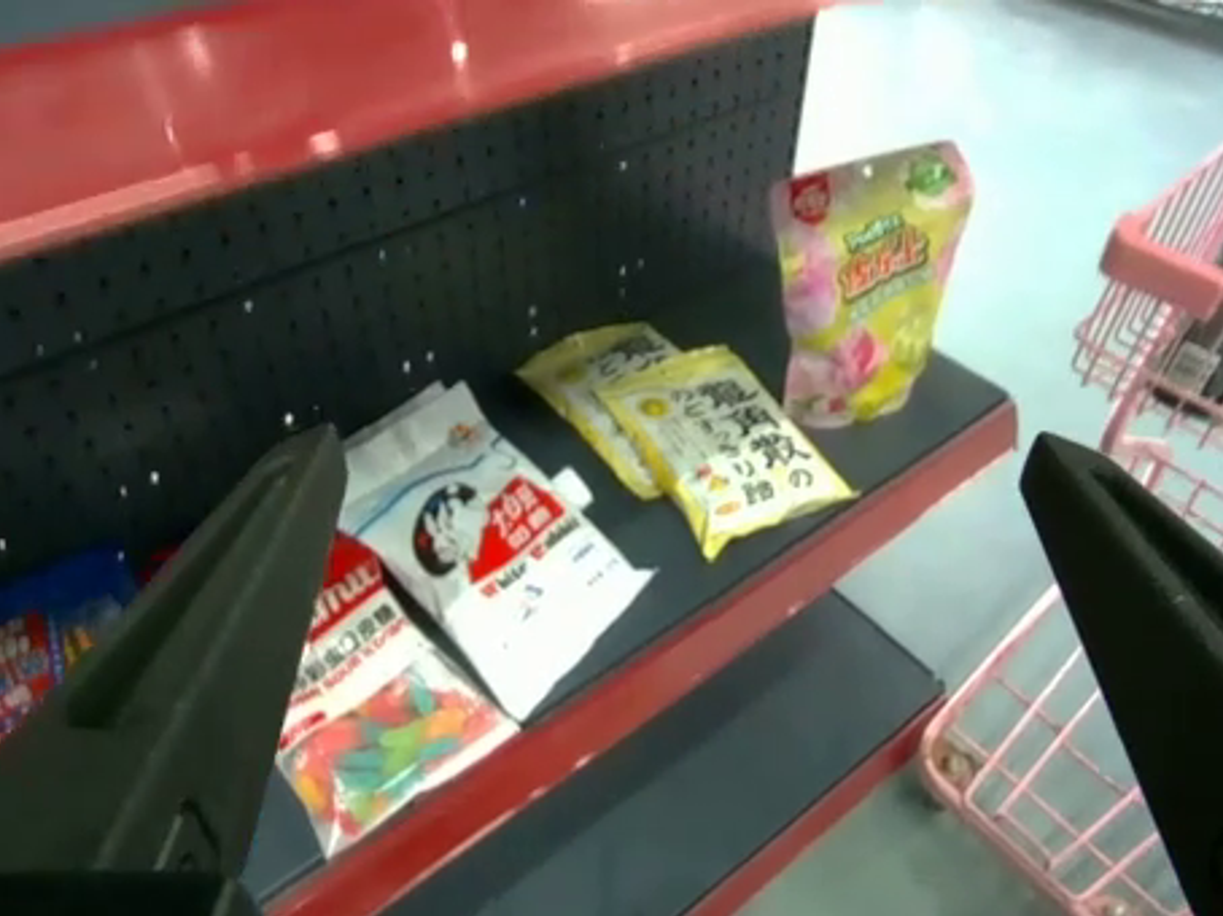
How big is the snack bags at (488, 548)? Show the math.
Physical span ≈ 21.9 cm
Endpoints: (372, 427), (586, 651)
Apparent span = √((586 - 372)² + (651 - 427)²) = 310 px
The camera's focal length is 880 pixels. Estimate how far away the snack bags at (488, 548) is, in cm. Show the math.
Distance = focal length · physical span / apparent span = 880 · 21.9 / 310 = 62.2 cm
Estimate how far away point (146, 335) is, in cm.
55.0
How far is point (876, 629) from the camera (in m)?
1.036
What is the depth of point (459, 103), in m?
0.253
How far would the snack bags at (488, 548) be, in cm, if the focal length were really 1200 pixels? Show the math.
Distance = focal length · physical span / apparent span = 1200 · 21.9 / 310 = 84.8 cm
